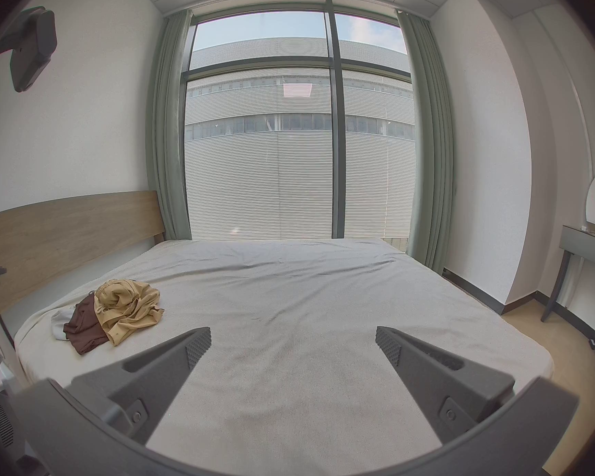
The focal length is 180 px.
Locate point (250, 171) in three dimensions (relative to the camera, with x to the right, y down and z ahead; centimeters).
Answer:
(-40.9, -58.4, 148.4)

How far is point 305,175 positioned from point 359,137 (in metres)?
0.559

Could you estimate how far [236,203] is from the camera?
154.0cm

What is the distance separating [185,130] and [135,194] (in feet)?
2.660

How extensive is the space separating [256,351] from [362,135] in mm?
1604

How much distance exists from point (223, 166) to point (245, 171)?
0.214 metres

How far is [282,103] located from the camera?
1345 millimetres

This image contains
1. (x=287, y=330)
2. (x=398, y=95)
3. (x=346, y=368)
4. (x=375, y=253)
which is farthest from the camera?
(x=398, y=95)

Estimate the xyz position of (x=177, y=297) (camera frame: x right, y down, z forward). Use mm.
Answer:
(-466, 229, 591)

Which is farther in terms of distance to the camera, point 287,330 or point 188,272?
point 188,272

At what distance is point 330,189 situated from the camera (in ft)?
5.034

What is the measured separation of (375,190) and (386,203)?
153 mm

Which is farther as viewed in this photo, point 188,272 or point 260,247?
point 260,247

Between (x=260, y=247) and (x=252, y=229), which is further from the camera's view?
(x=252, y=229)

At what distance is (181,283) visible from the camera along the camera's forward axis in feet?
2.246

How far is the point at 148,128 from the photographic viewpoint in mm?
1119

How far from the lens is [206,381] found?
29.6 centimetres

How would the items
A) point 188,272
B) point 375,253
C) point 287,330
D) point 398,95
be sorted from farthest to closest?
point 398,95, point 375,253, point 188,272, point 287,330

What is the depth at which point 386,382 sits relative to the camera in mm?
284

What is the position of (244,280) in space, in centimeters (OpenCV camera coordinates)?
(-23.1, 18.4, 74.8)

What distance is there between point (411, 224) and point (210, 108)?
7.018ft

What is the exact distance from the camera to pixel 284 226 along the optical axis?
5.238 feet

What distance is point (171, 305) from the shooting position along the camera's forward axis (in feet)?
1.760
